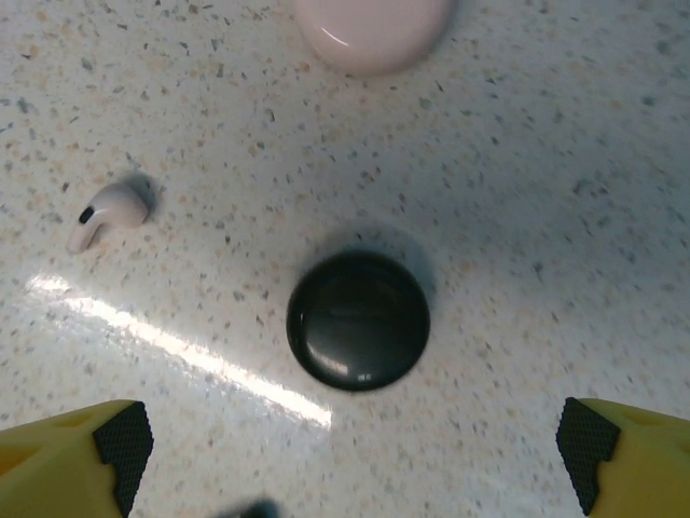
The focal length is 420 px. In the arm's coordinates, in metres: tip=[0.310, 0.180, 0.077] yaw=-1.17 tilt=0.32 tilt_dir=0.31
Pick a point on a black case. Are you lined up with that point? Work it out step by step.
Black case: pixel (357, 321)
Spot straight below the gripper: (347, 350)
Error right in the picture ≈ 0.003 m
Error up in the picture ≈ 0.011 m
Picture right, in the arm's axes = (cos(yaw), sin(yaw)) = (cos(-1.17), sin(-1.17)) = (0.390, -0.921)
Picture up, in the arm's axes = (-sin(yaw), cos(yaw)) = (0.921, 0.390)
Move = error right * picture right + error up * picture up = 0.003 * (0.390, -0.921) + 0.011 * (0.921, 0.390) = (0.011, 0.002) m
New position = tip + move = (0.310, 0.180) + (0.011, 0.002) = (0.321, 0.182) m
Length of the move = sqrt(0.011^2 + 0.002^2) = 0.011 m
Lined up (within 0.02 m)? 0.011 < 0.02, so yes
